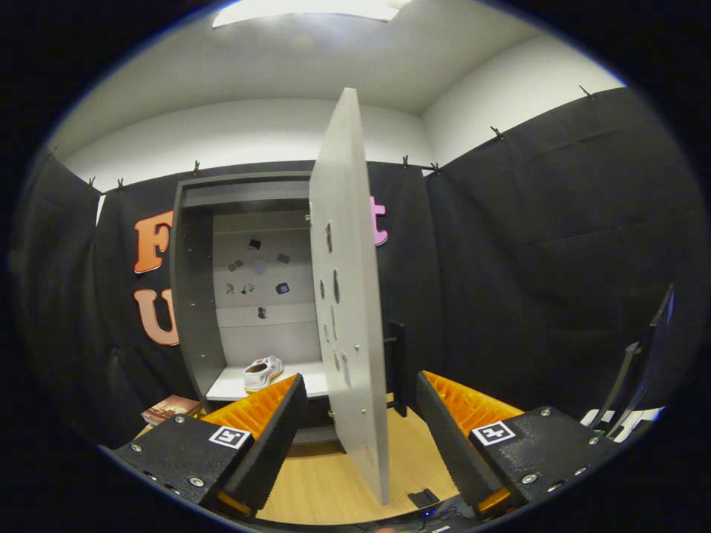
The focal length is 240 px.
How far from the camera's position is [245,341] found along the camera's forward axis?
29.81 inches

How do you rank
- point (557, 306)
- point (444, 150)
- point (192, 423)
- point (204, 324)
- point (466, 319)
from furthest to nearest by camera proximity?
1. point (444, 150)
2. point (466, 319)
3. point (557, 306)
4. point (204, 324)
5. point (192, 423)

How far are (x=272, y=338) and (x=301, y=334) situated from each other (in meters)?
0.103

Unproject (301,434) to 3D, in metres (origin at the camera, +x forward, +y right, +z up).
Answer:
(0.548, -0.167, -0.573)

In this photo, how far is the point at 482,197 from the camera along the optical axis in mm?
1017

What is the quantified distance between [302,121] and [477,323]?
2071 mm

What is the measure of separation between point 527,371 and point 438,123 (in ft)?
7.397

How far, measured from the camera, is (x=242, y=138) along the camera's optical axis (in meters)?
1.456

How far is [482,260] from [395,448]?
97.1 centimetres

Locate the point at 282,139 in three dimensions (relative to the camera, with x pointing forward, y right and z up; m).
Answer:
(1.549, -0.556, 1.108)

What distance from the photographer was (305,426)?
599mm

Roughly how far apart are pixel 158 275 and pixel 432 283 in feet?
4.537

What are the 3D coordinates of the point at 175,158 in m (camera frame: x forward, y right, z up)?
(1.246, -1.329, 0.937)

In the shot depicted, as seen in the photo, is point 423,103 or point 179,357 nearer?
point 179,357

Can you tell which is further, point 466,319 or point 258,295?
point 466,319

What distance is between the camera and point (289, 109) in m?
1.628

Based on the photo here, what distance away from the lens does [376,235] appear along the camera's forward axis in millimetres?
1216

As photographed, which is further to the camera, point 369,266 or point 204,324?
point 204,324

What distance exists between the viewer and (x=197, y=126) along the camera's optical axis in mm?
1347

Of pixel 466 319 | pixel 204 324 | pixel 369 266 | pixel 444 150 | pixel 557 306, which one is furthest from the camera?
pixel 444 150

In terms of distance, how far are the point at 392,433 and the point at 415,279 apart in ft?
2.773

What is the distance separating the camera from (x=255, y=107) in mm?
1539

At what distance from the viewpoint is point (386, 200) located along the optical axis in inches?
49.57
